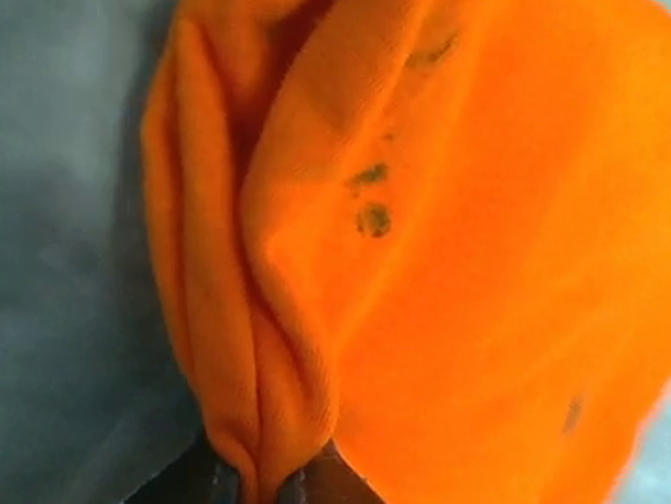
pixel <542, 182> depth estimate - 17 centimeters
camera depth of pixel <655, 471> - 35 centimeters
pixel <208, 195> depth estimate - 11 centimeters
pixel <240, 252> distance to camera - 11 centimeters
